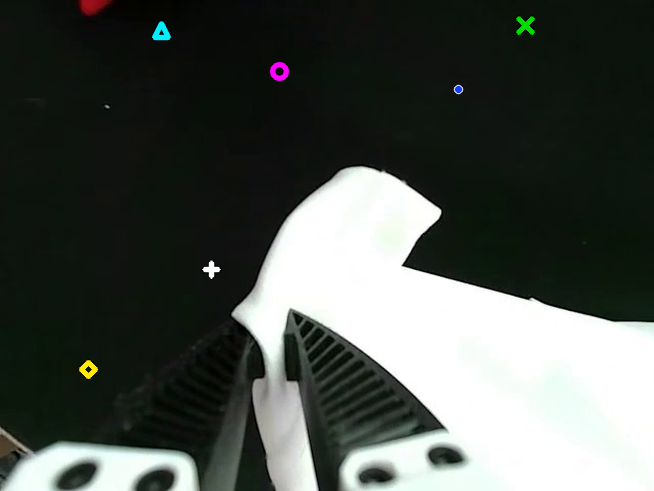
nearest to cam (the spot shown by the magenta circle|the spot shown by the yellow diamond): the spot shown by the magenta circle
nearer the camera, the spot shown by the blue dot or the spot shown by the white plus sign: the spot shown by the blue dot
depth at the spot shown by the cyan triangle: 22.1cm
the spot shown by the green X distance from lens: 18.3cm
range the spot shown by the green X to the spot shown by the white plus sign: 17.1cm
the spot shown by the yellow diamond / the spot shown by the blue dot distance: 23.0cm
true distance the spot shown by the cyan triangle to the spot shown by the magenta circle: 6.2cm
